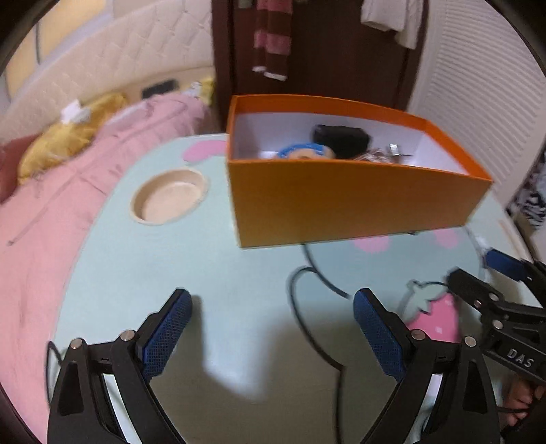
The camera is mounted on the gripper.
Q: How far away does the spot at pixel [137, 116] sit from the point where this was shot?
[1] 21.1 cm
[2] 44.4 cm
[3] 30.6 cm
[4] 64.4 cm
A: [2] 44.4 cm
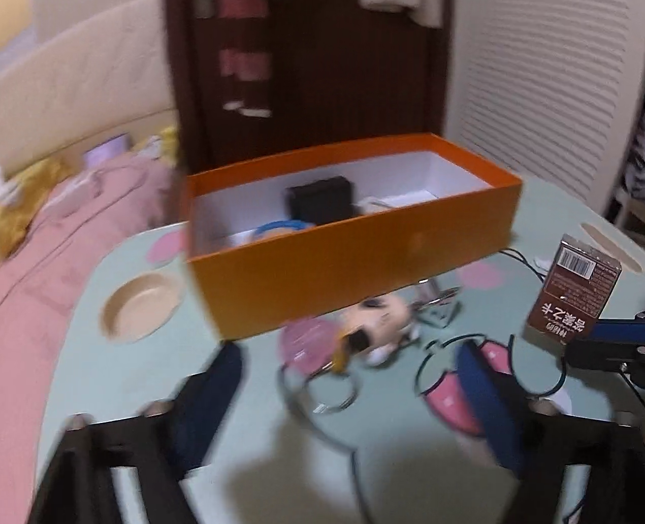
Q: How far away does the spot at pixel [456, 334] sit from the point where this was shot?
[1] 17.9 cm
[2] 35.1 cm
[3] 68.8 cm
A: [1] 17.9 cm
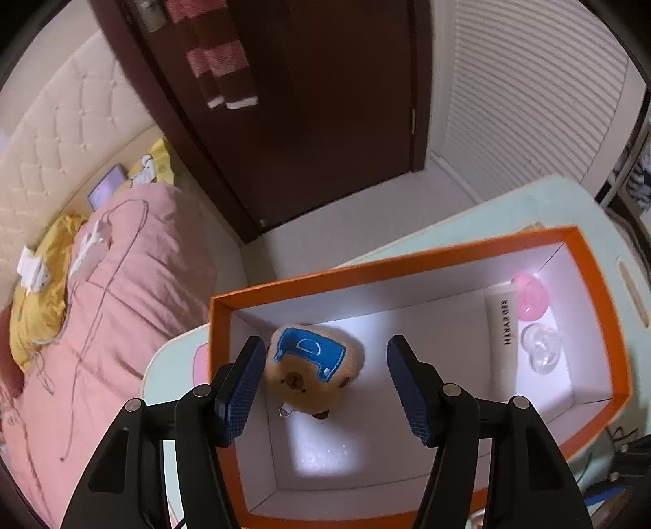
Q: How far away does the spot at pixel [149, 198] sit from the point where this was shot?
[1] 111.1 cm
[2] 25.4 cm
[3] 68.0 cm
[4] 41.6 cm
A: [4] 41.6 cm
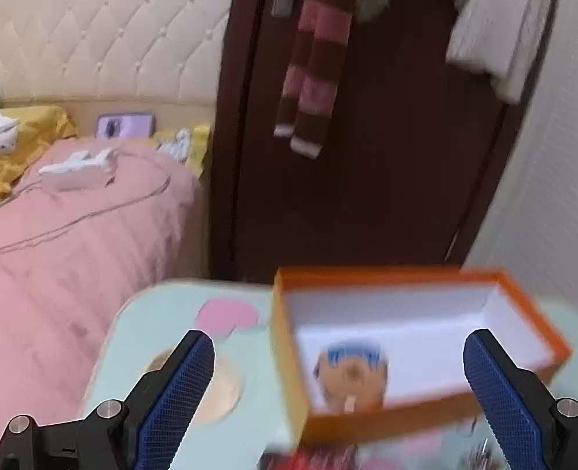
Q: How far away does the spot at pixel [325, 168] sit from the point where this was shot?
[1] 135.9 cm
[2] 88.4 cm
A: [2] 88.4 cm
